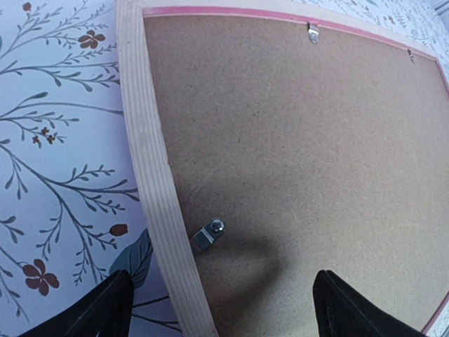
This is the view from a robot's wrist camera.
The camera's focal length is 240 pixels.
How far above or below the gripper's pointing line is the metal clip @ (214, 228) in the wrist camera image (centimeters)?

up 1.1 centimetres

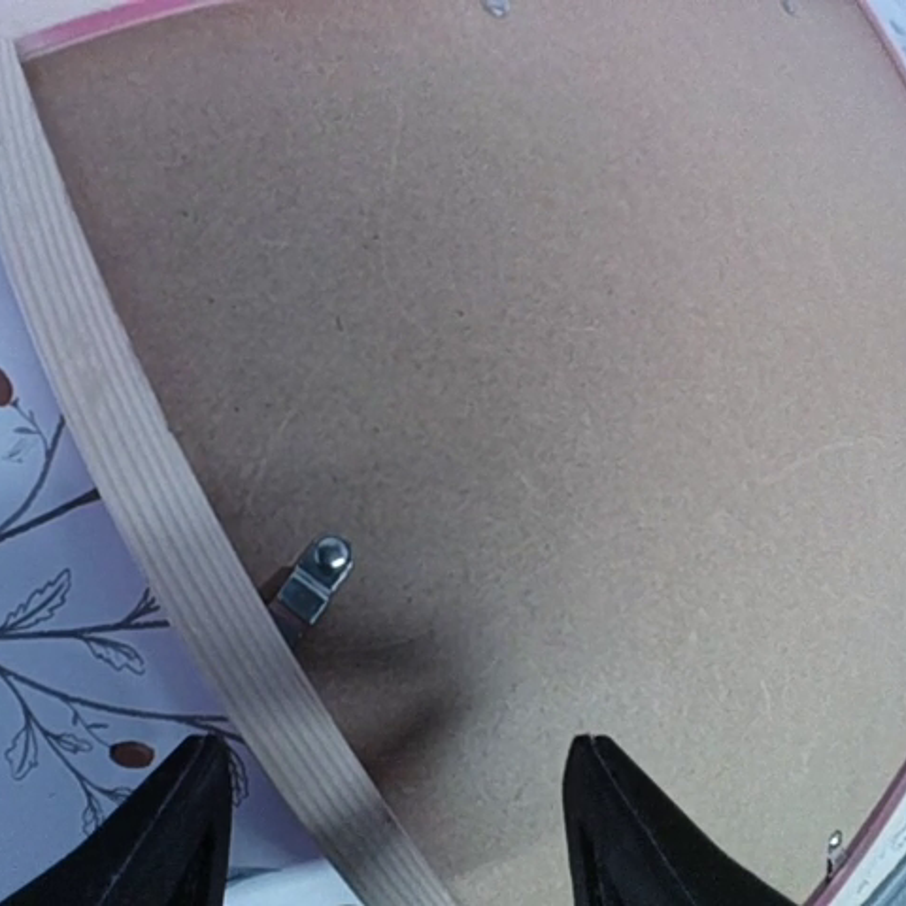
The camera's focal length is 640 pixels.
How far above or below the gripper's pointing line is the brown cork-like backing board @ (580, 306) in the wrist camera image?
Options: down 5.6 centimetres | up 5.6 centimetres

up 5.6 centimetres

